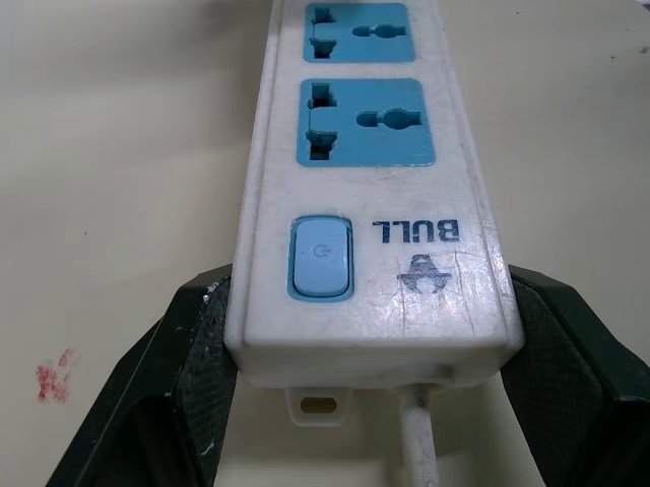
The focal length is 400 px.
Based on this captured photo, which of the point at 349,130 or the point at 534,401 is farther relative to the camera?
the point at 349,130

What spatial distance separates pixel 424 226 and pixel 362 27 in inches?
2.92

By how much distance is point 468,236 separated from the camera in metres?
0.080

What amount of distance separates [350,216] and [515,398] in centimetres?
4.8

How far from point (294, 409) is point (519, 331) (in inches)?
1.94

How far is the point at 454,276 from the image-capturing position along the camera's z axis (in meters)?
0.077

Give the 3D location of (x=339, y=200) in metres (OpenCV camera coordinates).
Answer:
(0.003, -0.010, 0.086)

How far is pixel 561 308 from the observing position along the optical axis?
0.067 m

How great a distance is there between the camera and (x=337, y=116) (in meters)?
0.101

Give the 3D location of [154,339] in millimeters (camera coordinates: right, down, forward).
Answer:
(-28, 15, 65)

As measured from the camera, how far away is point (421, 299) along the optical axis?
0.246 feet

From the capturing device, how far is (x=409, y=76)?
109 mm

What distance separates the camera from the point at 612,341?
0.063m

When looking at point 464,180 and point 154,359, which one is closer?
point 154,359

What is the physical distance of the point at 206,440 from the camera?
0.067 m

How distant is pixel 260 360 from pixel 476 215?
0.053m

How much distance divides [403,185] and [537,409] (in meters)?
0.050

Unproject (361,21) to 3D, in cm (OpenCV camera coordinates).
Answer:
(1.1, -6.8, 12.1)

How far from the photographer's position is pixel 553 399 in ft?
0.218

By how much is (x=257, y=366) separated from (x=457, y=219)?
5.0 centimetres

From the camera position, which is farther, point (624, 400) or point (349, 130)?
point (349, 130)
